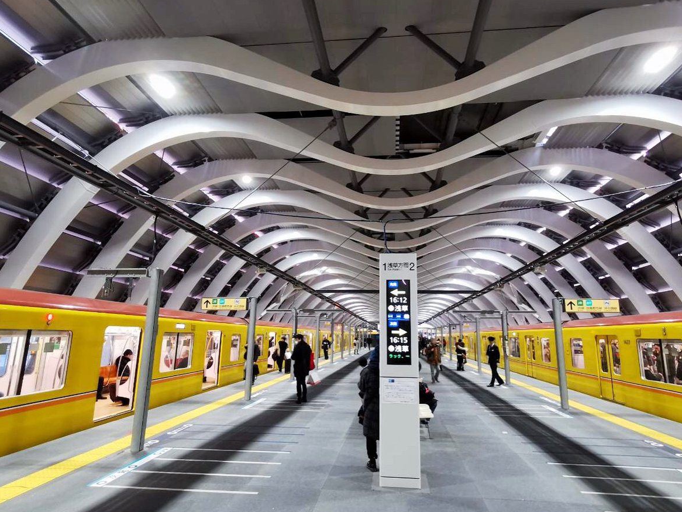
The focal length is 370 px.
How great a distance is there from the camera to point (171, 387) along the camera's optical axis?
11.2m

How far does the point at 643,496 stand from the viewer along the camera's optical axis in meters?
4.74

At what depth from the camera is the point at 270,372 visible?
2131 cm

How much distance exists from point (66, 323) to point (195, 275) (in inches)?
551

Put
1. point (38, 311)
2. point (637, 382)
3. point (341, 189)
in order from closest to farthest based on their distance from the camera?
point (38, 311) < point (637, 382) < point (341, 189)

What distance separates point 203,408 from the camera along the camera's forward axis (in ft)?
33.8

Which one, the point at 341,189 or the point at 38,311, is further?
the point at 341,189

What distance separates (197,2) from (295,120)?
460cm

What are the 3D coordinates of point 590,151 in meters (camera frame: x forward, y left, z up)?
(12.85, -8.79, 3.65)

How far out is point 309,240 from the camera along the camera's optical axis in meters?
26.6

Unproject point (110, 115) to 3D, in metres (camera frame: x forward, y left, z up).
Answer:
(11.44, 6.88, 4.19)

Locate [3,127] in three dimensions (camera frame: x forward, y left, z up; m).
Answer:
(5.50, 4.81, 1.83)

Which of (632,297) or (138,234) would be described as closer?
(138,234)

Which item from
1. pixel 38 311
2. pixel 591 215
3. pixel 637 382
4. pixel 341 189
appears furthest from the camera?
pixel 591 215

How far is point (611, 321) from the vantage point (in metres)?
12.1

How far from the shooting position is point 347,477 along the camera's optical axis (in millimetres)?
5347

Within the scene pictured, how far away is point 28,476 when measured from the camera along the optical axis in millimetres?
5354

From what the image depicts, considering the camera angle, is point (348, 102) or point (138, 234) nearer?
point (348, 102)

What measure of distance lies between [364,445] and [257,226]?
591 inches

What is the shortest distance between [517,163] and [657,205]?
5.74 metres

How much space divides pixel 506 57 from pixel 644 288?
64.5 feet

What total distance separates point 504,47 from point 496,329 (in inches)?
891

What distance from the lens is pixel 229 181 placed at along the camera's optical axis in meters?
16.4
